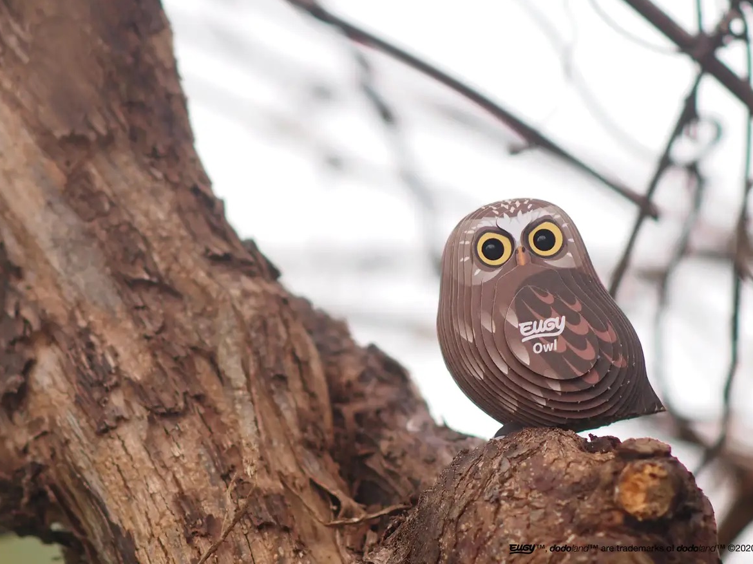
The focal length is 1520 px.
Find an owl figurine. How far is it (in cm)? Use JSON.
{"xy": [536, 324], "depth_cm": 34.0}
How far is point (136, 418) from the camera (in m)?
0.387
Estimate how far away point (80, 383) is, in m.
0.395
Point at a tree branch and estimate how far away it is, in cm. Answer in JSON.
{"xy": [408, 59], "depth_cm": 47.3}
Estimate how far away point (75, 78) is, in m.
0.427
